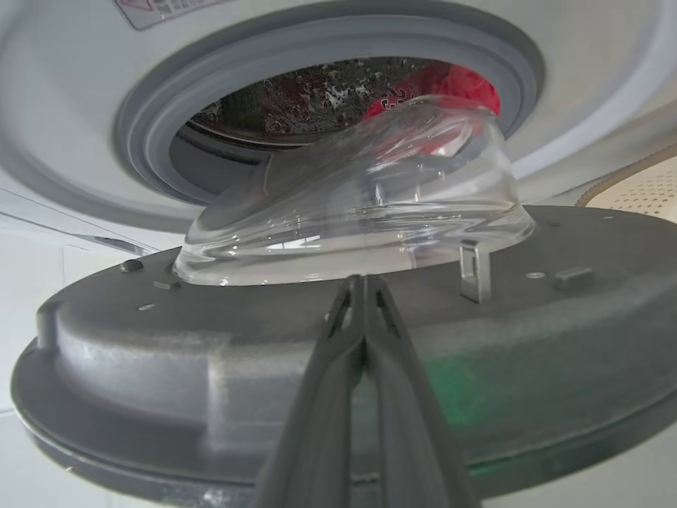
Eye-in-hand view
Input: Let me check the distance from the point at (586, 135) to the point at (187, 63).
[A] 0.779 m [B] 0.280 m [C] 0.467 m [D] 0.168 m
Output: B
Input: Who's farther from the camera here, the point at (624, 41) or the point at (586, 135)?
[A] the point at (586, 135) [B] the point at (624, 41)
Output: A
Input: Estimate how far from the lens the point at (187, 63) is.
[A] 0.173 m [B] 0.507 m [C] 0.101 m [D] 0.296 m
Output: A
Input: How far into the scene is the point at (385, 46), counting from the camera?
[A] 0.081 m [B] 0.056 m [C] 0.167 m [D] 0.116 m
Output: C
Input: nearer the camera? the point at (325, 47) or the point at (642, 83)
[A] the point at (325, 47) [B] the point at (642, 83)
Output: A
